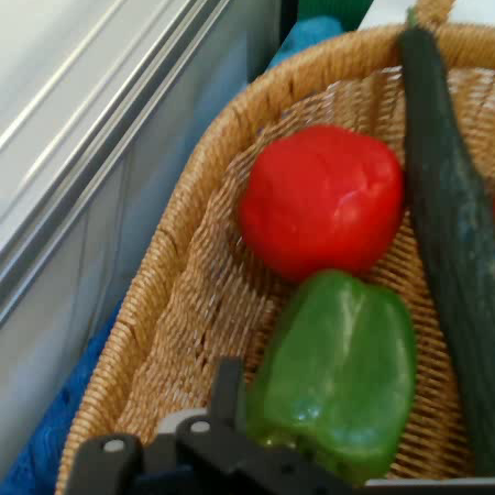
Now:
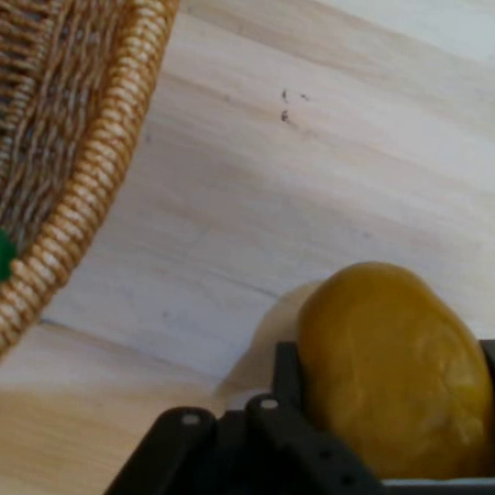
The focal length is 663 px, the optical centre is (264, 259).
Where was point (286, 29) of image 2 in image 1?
out of view
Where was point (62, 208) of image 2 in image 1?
out of view
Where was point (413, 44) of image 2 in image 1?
out of view
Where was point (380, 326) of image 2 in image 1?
out of view
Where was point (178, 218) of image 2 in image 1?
out of view
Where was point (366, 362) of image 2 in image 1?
out of view
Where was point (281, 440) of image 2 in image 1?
on the gripper
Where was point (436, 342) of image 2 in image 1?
out of view
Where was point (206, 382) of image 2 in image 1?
out of view
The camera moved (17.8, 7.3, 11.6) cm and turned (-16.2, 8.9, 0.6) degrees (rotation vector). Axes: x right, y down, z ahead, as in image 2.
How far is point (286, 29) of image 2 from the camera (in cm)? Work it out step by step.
In image 1: out of view, so can't triangulate
Depth by eye ≈ 24.5 cm
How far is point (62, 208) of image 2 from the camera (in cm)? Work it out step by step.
In image 1: out of view, so can't triangulate
Depth by eye ≈ 14.4 cm
